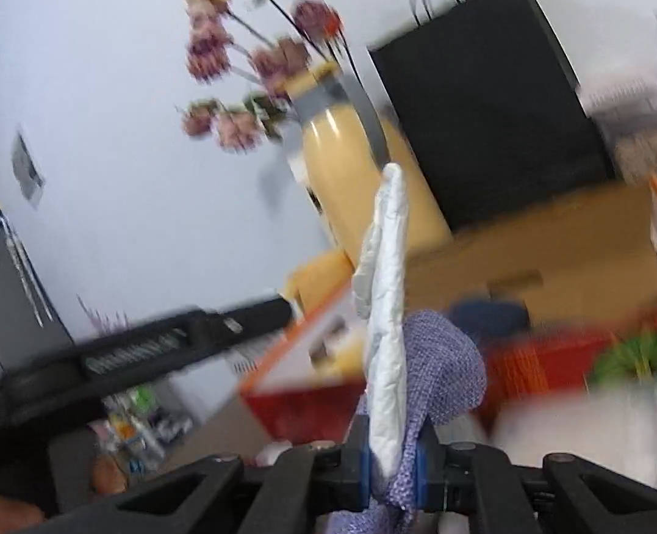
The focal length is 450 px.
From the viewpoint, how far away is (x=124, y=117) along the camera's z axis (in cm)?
119.1

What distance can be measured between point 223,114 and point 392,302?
2.084 feet

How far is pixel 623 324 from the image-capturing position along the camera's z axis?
0.556ft

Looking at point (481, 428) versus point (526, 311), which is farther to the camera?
point (526, 311)

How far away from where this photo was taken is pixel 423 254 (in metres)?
0.47

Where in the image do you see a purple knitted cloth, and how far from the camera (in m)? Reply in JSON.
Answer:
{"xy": [443, 360], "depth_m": 0.143}

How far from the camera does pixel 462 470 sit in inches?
3.48

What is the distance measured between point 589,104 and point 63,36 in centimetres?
157.0

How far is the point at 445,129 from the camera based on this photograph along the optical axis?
1.987ft

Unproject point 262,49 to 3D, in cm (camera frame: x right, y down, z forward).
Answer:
(-10.0, -30.7, 58.7)

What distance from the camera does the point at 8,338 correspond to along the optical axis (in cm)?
217.3

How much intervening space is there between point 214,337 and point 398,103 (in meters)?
0.55

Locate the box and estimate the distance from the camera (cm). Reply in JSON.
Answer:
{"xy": [549, 257], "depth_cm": 39.4}

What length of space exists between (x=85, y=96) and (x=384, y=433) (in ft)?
5.07

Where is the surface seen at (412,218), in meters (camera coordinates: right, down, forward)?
(0.104, -0.062, 0.561)

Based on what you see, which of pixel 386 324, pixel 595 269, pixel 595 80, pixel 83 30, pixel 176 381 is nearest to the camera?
pixel 386 324

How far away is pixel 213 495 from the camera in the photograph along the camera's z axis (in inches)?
2.79

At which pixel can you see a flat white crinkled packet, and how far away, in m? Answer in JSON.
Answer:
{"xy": [388, 269], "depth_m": 0.121}

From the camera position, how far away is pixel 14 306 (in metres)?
2.25

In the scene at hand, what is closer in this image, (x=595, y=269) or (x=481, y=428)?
(x=481, y=428)
